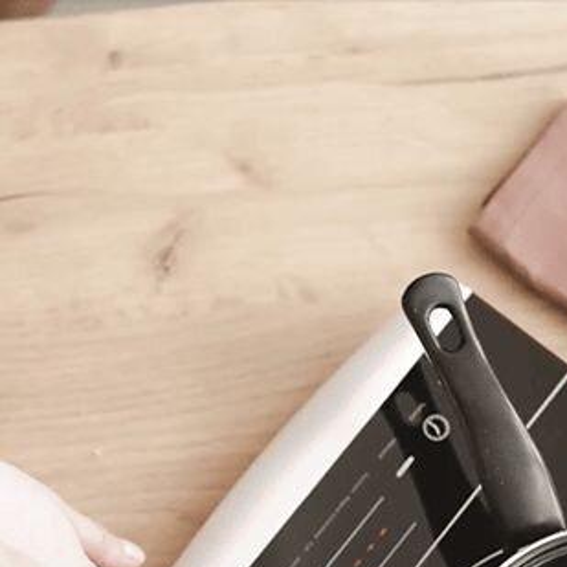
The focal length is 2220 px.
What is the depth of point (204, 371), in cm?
113.6
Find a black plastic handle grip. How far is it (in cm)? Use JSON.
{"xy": [487, 417], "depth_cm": 106.0}
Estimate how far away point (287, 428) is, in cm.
110.4
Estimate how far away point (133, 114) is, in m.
1.166
